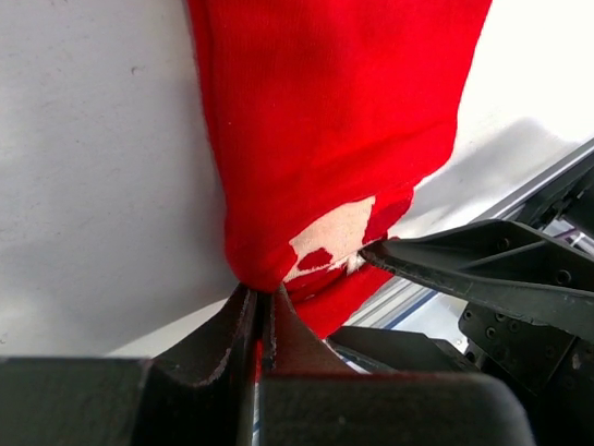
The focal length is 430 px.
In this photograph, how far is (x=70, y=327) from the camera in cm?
10.9

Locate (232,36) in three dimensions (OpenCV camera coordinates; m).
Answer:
(-0.012, -0.035, 0.080)

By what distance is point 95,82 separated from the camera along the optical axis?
0.236 ft

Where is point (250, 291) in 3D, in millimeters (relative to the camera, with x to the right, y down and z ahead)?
(-14, 21, 127)

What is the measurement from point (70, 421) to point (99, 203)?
6.7 cm

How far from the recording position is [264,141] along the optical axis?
0.100 meters

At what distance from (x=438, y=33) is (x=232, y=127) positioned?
0.064m

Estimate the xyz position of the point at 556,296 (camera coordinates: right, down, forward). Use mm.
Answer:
(91, 26, 150)

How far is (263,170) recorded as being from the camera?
0.347 feet

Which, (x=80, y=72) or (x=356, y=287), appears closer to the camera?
(x=80, y=72)

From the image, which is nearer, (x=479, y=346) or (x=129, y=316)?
(x=129, y=316)

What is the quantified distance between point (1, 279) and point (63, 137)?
35 mm

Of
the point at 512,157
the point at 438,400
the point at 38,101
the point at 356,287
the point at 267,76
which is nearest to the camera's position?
the point at 438,400

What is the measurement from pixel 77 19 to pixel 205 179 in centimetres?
4.7

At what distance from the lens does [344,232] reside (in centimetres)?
14.9

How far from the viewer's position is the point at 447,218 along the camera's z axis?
26.1 cm

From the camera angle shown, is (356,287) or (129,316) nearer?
(129,316)

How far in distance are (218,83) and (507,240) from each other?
16.1 centimetres

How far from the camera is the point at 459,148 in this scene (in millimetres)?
198

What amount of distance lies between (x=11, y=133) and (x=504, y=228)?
0.635ft

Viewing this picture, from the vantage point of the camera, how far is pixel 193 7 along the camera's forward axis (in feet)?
0.243

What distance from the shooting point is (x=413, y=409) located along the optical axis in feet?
0.103

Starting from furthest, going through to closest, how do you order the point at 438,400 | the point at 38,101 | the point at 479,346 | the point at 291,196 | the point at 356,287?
the point at 479,346 > the point at 356,287 > the point at 291,196 > the point at 38,101 > the point at 438,400
